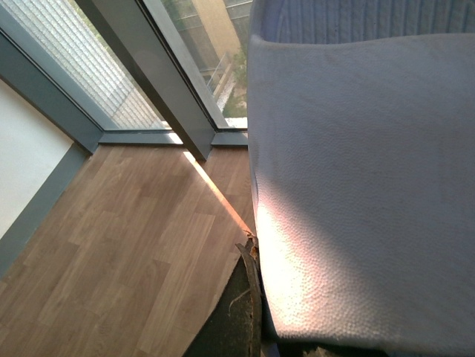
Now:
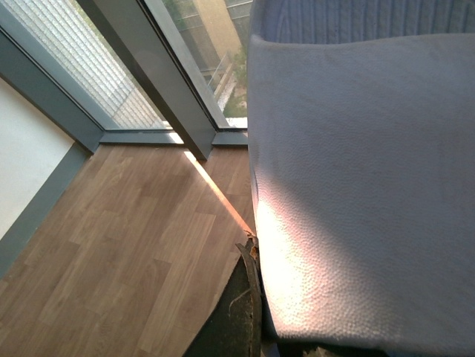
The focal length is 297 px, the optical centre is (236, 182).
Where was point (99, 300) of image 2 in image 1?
[98, 301]
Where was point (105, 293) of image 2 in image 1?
[104, 294]
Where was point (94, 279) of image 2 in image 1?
[93, 279]
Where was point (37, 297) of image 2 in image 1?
[36, 298]
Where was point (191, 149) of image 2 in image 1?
[191, 150]
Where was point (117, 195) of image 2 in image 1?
[116, 196]
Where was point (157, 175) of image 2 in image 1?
[156, 176]
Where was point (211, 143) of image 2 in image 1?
[211, 144]
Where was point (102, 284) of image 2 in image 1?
[102, 285]
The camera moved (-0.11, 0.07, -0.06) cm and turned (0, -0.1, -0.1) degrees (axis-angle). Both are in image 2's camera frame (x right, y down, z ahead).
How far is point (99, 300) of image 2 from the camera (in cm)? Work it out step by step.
In image 1: (98, 301)
Lens distortion: small
Corrected for the turn = (98, 301) rotated by (0, 0.1, 0.1) degrees = (98, 301)
Parallax in x = 98 - 99 = -1 px, too small to triangulate
Depth ≈ 104.1 cm
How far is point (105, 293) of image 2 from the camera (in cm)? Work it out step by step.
In image 1: (104, 294)
Lens distortion: small
Corrected for the turn = (104, 294) rotated by (0, 0.1, 0.1) degrees = (104, 294)
Parallax in x = 104 - 105 = -1 px, too small to triangulate
Depth ≈ 105.1 cm
